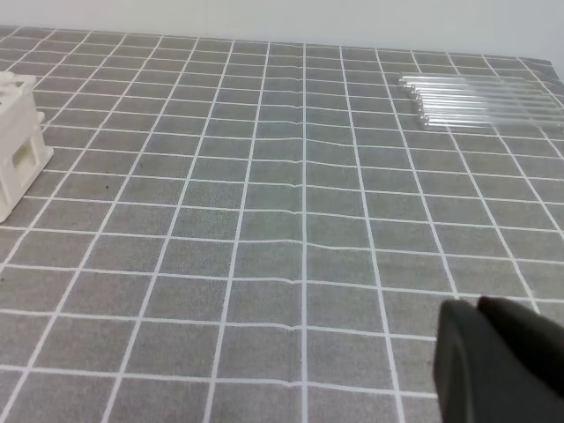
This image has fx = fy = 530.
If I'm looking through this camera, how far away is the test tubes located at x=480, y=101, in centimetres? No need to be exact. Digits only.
58
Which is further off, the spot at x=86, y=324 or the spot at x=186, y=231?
spot at x=186, y=231
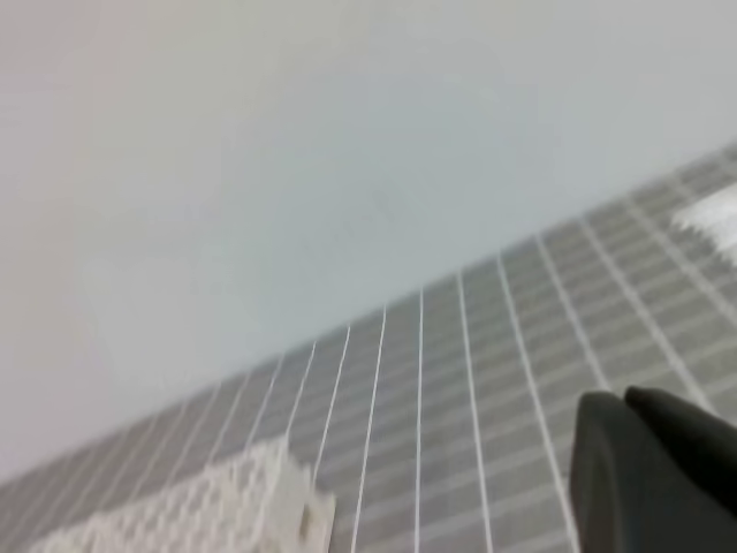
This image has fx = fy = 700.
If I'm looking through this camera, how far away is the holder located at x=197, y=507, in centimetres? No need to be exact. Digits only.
49
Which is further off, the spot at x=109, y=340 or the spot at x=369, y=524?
spot at x=109, y=340
